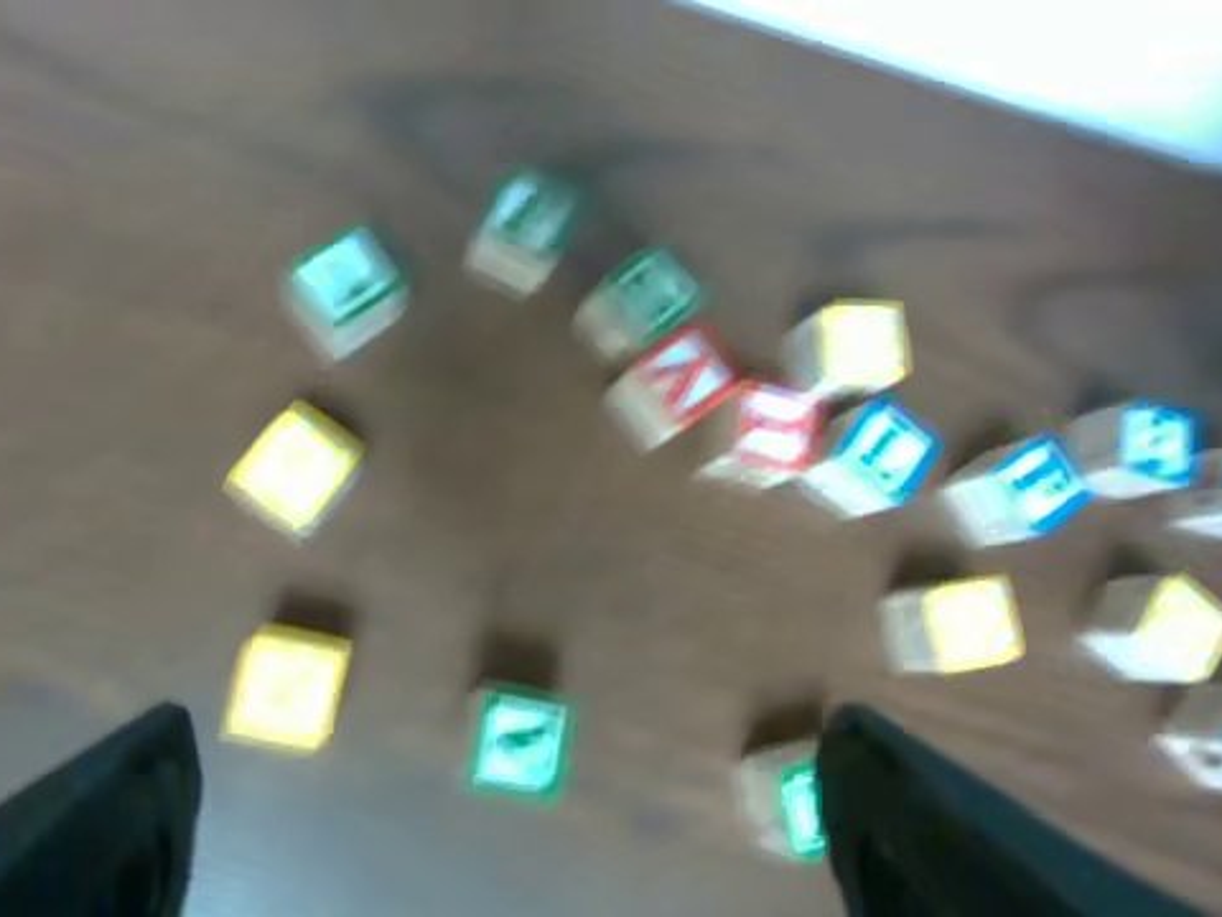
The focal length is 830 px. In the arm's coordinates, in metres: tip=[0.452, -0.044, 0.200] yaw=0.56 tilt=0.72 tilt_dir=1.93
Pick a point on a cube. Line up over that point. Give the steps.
Cube: pixel (296, 661)
Spot straight below the gripper: (398, 692)
Gap right in the image ≈ -0.034 m
Gap up in the image ≈ 0.010 m
Image right, in the arm's axes = (cos(yaw), sin(yaw)) = (cos(0.56), sin(0.56)) = (0.847, 0.531)
Image up, in the arm's axes = (-sin(yaw), cos(yaw)) = (-0.531, 0.847)
Move = gap right × image right + gap up × image up = -0.034 × (0.847, 0.531) + 0.010 × (-0.531, 0.847) = (-0.034, -0.010) m
New position = tip + move = (0.452, -0.044) + (-0.034, -0.010) = (0.418, -0.054) m
Length of the move = √((-0.034)² + (-0.010)²) = 0.035 m
Lined up before the move (within 0.02 m)? 0.035 ≥ 0.02, so no
